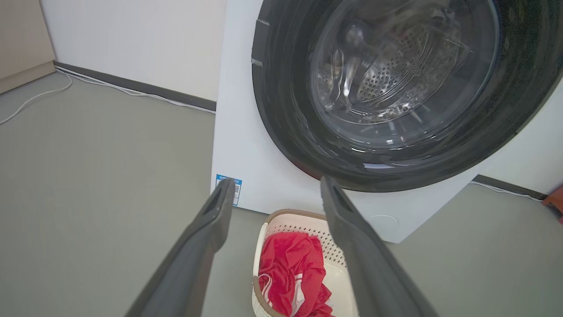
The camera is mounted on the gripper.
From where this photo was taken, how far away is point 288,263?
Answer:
426 millimeters
